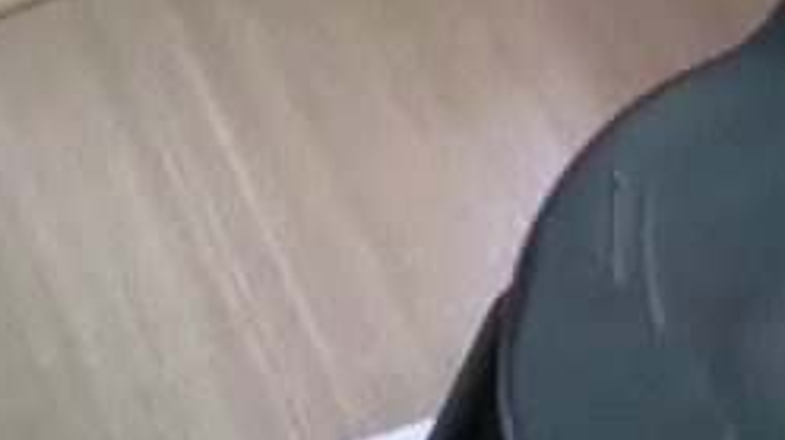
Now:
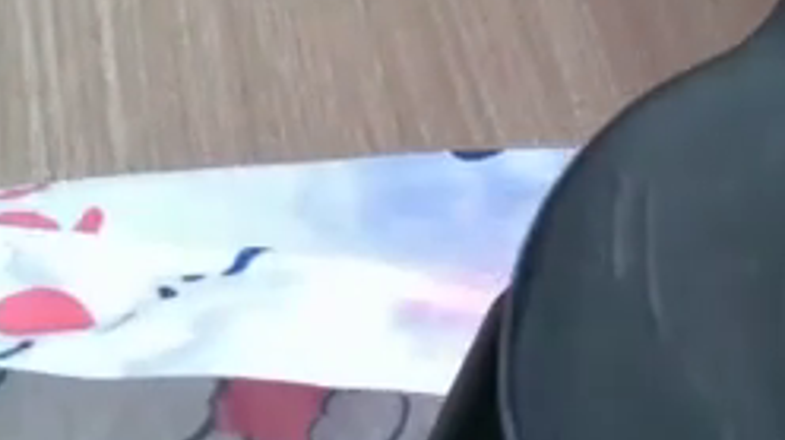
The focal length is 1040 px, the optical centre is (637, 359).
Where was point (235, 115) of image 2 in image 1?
[401, 307]
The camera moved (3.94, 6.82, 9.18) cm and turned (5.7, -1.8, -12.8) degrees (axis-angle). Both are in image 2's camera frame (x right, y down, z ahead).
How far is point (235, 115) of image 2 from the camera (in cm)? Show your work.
In image 1: (401, 307)
Lens distortion: small
Without the rotation = (401, 307) rotated by (-5.7, 1.8, 12.8) degrees = (441, 363)
Parallax in y = 363 − 115 = 248 px
Pixels from centre = 363 − 359 = 4 px
Depth = (focal length × move down − pixels from centre × move ahead) ÷ parallax = (1040 × 6.82 − 4 × 9.18) ÷ 248 = (7092.8 − 36.72) ÷ 248 = 7056.08 ÷ 248 = 28.5 cm
